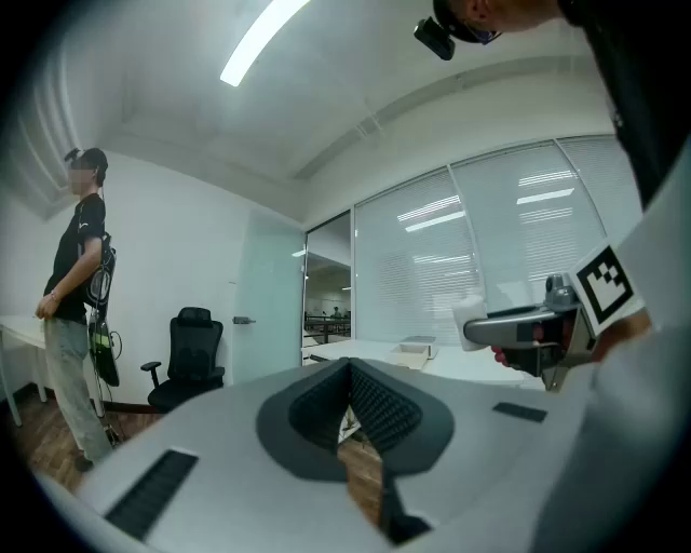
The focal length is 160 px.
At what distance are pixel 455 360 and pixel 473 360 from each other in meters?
0.089

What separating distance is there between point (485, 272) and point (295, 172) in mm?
2573

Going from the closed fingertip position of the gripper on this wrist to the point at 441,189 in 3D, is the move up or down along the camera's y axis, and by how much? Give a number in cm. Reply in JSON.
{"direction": "up", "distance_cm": 76.0}

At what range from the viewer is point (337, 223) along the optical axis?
218.6 cm

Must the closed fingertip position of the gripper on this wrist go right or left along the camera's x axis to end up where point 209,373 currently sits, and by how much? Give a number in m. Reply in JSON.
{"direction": "left", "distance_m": 1.088}

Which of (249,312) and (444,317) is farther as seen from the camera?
(249,312)

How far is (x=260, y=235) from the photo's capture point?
171.2 centimetres

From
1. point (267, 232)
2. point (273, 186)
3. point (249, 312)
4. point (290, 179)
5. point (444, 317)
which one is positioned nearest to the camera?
point (444, 317)

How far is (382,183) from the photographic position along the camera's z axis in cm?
147.8

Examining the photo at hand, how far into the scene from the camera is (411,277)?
119.5 centimetres

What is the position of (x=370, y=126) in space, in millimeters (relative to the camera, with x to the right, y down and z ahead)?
(315, -1850, 1585)

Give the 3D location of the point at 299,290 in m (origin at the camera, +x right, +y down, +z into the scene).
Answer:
(-0.583, 0.175, 2.027)

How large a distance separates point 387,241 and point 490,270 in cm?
83.2

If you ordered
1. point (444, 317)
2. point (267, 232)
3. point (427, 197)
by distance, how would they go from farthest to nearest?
1. point (267, 232)
2. point (427, 197)
3. point (444, 317)

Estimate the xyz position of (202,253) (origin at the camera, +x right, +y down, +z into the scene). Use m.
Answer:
(-1.340, -0.216, 1.235)

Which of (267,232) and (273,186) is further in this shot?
(273,186)

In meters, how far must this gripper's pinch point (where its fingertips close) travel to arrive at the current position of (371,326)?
1.311

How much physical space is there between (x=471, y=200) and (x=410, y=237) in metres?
0.545

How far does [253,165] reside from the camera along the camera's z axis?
69.16 inches

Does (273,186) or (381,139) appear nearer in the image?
(381,139)

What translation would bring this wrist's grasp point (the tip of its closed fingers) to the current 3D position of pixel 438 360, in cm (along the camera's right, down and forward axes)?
(46.1, 36.9, 59.1)

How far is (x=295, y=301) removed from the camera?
1.957 meters

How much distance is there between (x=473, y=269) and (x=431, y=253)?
0.320 meters

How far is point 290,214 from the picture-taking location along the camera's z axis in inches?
85.79

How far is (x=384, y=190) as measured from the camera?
145.6 cm

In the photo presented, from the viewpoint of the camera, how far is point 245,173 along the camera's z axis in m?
1.682

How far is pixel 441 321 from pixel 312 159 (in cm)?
240.9
